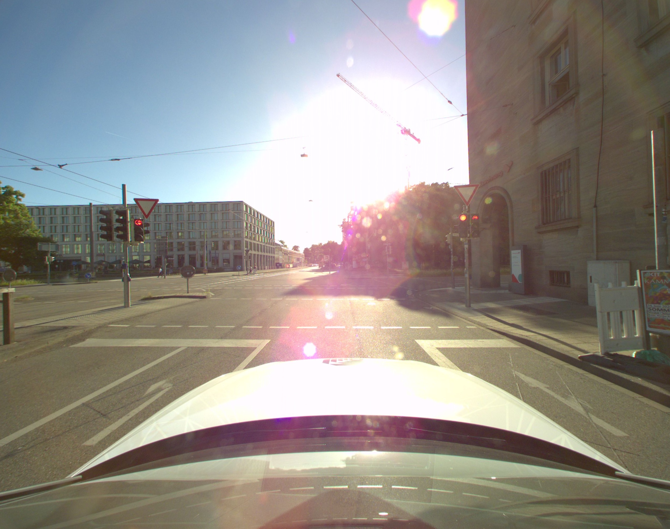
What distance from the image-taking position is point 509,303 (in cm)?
849

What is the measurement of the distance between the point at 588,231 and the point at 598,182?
1.37 meters

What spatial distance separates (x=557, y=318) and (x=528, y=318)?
58cm

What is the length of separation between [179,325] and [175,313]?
2058 millimetres

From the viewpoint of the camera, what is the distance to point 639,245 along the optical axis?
20.6ft

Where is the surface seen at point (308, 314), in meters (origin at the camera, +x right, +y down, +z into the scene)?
(-0.98, 1.59, 7.86)

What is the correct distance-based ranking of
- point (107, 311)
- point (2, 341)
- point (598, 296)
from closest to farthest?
point (598, 296) → point (2, 341) → point (107, 311)

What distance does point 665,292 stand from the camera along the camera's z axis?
3445mm

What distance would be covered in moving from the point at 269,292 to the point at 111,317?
23.4 feet

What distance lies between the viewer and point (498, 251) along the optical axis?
13698 millimetres

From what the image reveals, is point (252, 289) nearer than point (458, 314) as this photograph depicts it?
No

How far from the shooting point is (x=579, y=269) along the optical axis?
788 cm

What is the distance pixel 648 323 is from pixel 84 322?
11.8 m

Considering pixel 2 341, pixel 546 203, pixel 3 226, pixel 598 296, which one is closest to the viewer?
pixel 598 296

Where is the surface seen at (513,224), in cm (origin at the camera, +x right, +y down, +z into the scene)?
(751, -164, 1084)

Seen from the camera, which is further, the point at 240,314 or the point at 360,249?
the point at 360,249

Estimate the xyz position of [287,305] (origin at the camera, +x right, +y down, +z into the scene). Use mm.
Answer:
(-1996, 1604, 9511)

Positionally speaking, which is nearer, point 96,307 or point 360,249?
point 96,307

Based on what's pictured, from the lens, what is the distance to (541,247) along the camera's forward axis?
943 cm

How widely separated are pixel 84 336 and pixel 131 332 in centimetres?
83

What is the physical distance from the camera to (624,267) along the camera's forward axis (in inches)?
257

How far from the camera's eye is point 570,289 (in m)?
8.21

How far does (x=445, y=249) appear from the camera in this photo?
41167 mm
